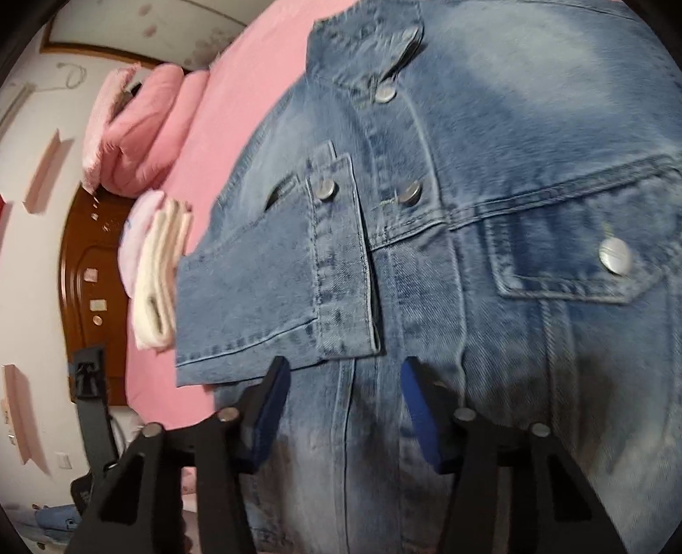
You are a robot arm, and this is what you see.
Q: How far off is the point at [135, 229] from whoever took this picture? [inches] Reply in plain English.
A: It's about 28.5 inches away.
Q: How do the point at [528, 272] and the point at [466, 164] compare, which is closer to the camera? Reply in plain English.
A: That would be the point at [528, 272].
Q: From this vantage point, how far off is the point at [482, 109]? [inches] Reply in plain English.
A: I'd say 4.6 inches.
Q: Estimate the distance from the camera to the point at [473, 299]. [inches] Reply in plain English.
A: Roughly 4.5 inches.
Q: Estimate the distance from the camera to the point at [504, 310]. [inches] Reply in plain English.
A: Roughly 4.1 inches.
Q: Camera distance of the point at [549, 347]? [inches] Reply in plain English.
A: It's roughly 3.4 inches from the lens.
